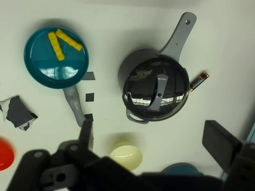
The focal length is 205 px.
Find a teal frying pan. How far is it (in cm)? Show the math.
Position in the image: (42, 61)
Edge pixels: (49, 87), (87, 51)
Apparent size = √((87 − 49)² + (87 − 51)²) = 52 px
Physical size ≈ 10.0 cm
Depth = focal length × physical size ÷ apparent size = 205 × 10.0 ÷ 52 = 39.4 cm
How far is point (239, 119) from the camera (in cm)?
50.8
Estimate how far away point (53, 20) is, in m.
0.359
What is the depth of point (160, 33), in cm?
38.9
